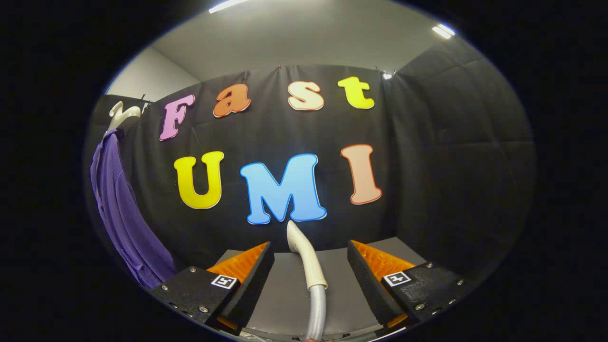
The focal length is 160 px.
[request] So how far away from us is the spot at column 217, row 120 in this picture? Tell me briefly.
[reply] Somewhere near 656 mm.
[request] Between the spot at column 375, row 85 and the spot at column 263, row 192, which is at greater depth? Tell me briefly.
[reply] The spot at column 375, row 85 lies farther out.
[request] What distance is the spot at column 276, row 178 from the camera at? Tell me briefly.
[reply] Roughly 647 mm from the viewpoint.
[request] is the spot at column 202, row 210 further away than 440 mm from cam
[reply] yes
[request] Find the depth of the spot at column 287, row 246. Tell me briefly.
[reply] It's 624 mm away.
[request] What's the z-distance of the spot at column 316, row 190 from the camera? Tell me briefly.
[reply] About 648 mm from the camera.
